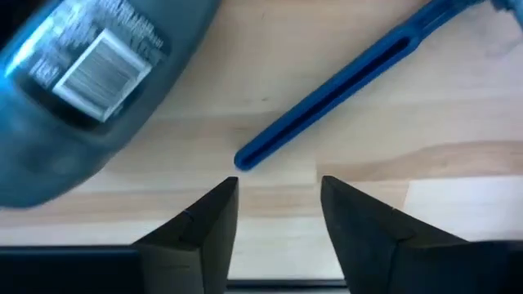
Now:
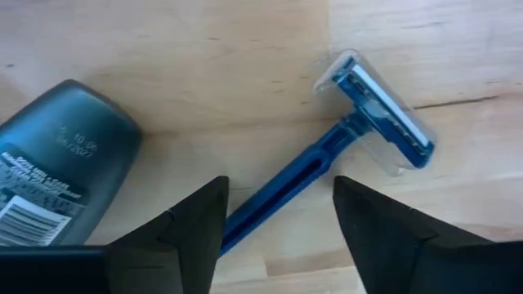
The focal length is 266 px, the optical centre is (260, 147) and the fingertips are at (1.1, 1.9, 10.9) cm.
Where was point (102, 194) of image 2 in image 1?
[182, 46]
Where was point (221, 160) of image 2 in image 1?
[292, 42]
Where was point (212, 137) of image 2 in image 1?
[288, 12]
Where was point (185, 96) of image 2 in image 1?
out of view
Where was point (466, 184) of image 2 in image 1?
out of view
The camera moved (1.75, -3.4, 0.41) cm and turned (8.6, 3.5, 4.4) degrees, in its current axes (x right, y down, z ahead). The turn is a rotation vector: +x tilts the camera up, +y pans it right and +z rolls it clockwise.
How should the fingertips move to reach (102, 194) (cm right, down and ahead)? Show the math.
In image 1: (182, 46)
Lens distortion: small
With the camera's turn undone = (182, 46) rotated by (-8.6, -3.5, -4.4) degrees = (162, 95)
Parallax in y = 95 - 194 = -99 px
Pixels from centre = 95 - 147 = -52 px
Depth = (focal length · move down - pixels from centre · move ahead) / parallax = (266 · (-3.4) - (-52) · 0.41) / (-99) = (-904.4 - (-21.32)) / (-99) = -883.08 / (-99) = 8.9 cm
Right of the camera = (x - centre x) · depth / focal length = (102 - 260) · 8.9 / 266 = -5.3 cm
Down from the camera = (y - centre y) · depth / focal length = (194 - 147) · 8.9 / 266 = 1.6 cm
From the fingertips = (right, down, depth) - fingertips = (-5.3, 1.6, 8.9) - (1.1, 1.9, 10.9) = (-6.4, -0.3, -2.0) cm
Between the fingers? no
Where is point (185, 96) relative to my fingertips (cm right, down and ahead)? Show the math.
In image 1: out of view, so can't triangulate
Depth ≈ 9.1 cm
Right of the camera = (x - centre x) · depth / focal length = (185 - 260) · 9.1 / 266 = -2.6 cm
Down from the camera = (y - centre y) · depth / focal length = (96 - 147) · 9.1 / 266 = -1.7 cm
From the fingertips = (right, down, depth) - fingertips = (-2.6, -1.7, 9.1) - (1.1, 1.9, 10.9) = (-3.7, -3.6, -1.8) cm
Between the fingers? no
